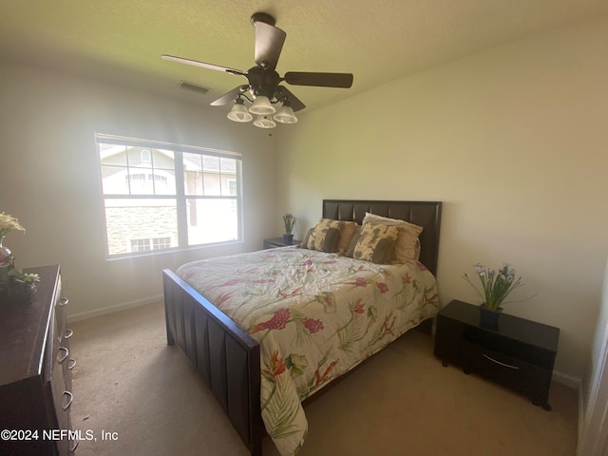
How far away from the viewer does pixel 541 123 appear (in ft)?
6.12

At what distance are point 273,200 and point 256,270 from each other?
2475 millimetres

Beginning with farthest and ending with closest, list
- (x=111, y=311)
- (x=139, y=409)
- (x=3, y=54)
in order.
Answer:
1. (x=111, y=311)
2. (x=3, y=54)
3. (x=139, y=409)

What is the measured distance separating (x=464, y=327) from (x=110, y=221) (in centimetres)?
382

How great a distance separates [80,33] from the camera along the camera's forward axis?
1.89 metres

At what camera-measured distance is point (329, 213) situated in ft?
11.1

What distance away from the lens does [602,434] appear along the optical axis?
1.15 meters

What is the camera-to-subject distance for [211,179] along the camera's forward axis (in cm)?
374

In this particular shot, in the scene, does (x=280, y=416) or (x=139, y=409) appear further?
(x=139, y=409)

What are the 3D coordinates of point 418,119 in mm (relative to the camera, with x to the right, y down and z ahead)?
(1193, -1133, 2537)

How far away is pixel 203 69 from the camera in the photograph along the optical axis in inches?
95.7

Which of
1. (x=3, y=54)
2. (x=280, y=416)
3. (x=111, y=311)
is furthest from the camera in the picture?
(x=111, y=311)

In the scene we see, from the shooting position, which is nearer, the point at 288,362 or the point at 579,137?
the point at 288,362

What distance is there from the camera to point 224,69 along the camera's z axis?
156 centimetres

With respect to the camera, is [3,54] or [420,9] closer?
[420,9]

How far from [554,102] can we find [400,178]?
1262 mm

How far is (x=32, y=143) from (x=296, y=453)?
347 centimetres

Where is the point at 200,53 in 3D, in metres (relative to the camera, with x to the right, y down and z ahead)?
(-0.92, -1.55, 2.16)

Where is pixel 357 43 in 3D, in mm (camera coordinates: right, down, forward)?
(440, -1514, 1995)

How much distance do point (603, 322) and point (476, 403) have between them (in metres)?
0.90

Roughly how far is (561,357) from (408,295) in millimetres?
1167

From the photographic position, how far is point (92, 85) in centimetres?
264

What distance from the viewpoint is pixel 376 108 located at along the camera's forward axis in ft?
9.36
